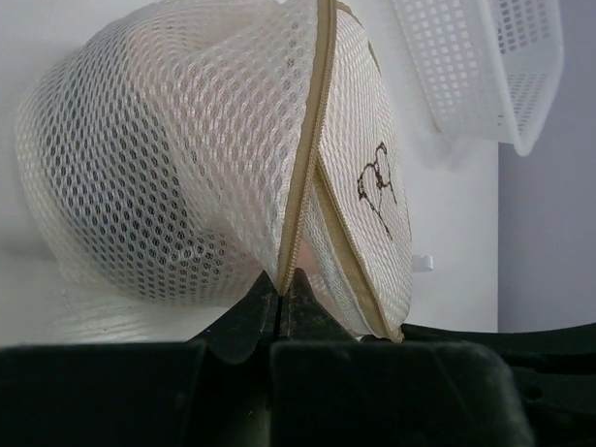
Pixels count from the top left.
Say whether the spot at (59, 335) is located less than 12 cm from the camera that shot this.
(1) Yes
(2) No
(2)
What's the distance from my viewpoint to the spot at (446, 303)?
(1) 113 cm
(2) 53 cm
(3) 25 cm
(2)
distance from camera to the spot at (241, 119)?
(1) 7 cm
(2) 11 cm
(2)
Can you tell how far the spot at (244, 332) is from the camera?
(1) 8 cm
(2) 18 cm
(1)
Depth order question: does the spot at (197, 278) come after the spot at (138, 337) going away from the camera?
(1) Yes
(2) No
(2)
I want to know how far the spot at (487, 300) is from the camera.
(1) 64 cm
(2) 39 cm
(1)
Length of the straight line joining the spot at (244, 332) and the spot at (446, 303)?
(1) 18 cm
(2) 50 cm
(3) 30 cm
(2)
